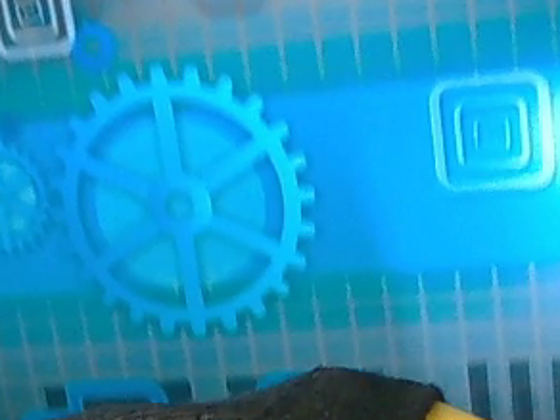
distance from camera to pixel 419,60? No need to be exact. Tell me briefly.
Estimated at 706 mm.
depth from camera for pixel 127,280
No need to be exact. Tell me briefly.
That's 841 mm.
Please identify which of pixel 119,296 and pixel 424,117 is nearest the camera. Tell me briefly.
Pixel 424,117 is closer to the camera.
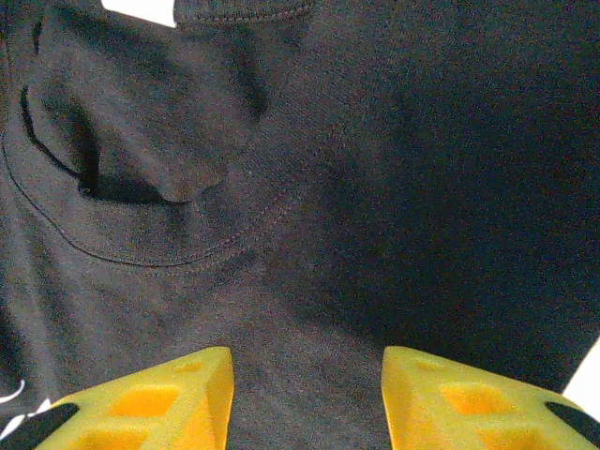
distance from camera to pixel 200,410? No need to be exact. Tell me briefly.
Estimated at 68 mm.
depth from camera for pixel 534,368
No need to be exact. Tell me briefly.
That's 107 mm.
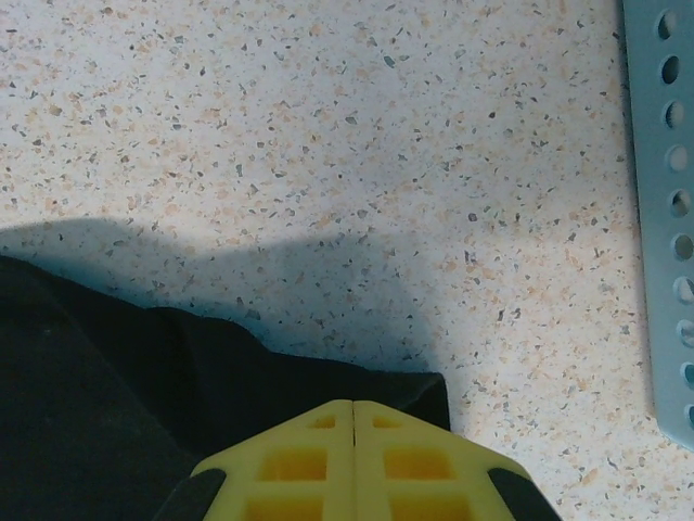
distance from camera to pixel 330,359? No need to be exact. Tell me briefly.
Estimated at 159 mm.
depth from camera for pixel 165,427
No need to be exact. Tell me briefly.
That's 151 mm.
